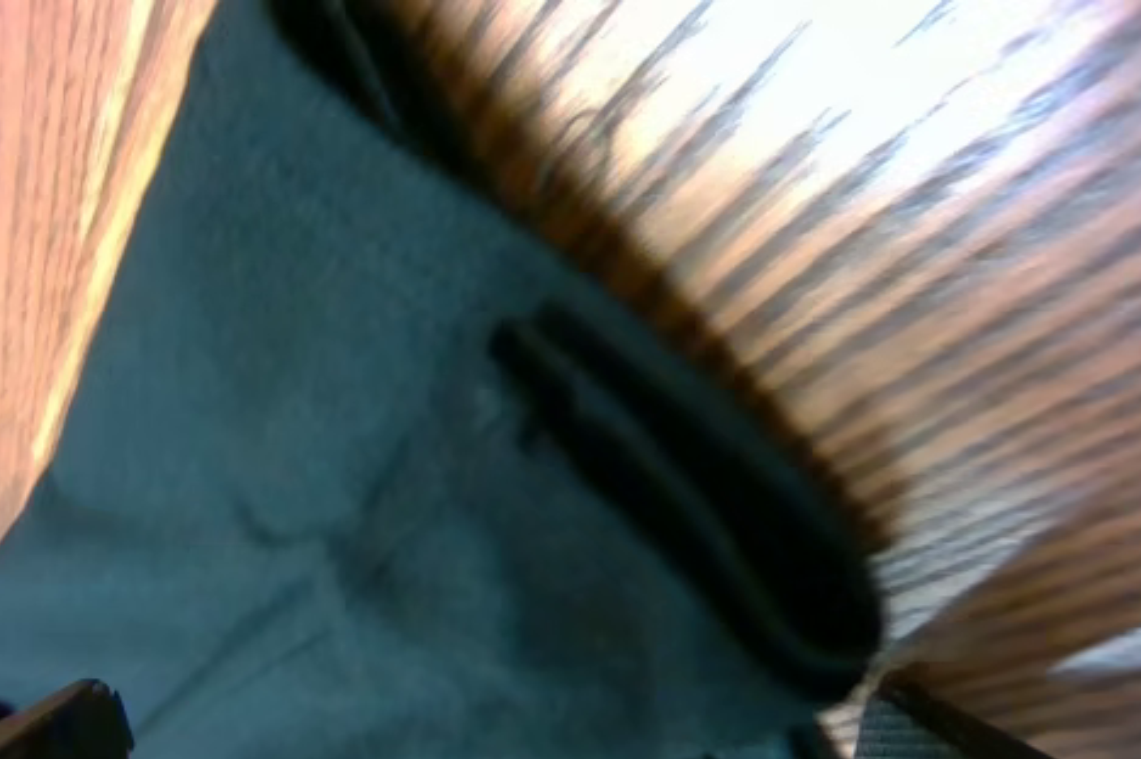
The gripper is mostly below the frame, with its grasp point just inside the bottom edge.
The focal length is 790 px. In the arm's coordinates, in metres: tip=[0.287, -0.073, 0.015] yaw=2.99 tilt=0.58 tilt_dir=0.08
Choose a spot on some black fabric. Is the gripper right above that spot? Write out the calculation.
Black fabric: at (434, 665)
Where the gripper would land: (572, 620)
Error right in the picture ~ -0.024 m
Error up in the picture ~ -0.022 m
Picture right, in the arm's axes = (cos(yaw), sin(yaw)) = (cos(2.99), sin(2.99)) = (-0.989, 0.151)
Picture up, in the arm's axes = (-sin(yaw), cos(yaw)) = (-0.151, -0.989)
Move = error right * picture right + error up * picture up = -0.024 * (-0.989, 0.151) + (-0.022) * (-0.151, -0.989) = (0.027, 0.018) m
New position = tip + move = (0.287, -0.073) + (0.027, 0.018) = (0.314, -0.055) m
Length of the move = sqrt(0.027**2 + 0.018**2) = 0.032 m
Lined up (within 0.02 m)? 0.032 >= 0.02, so no
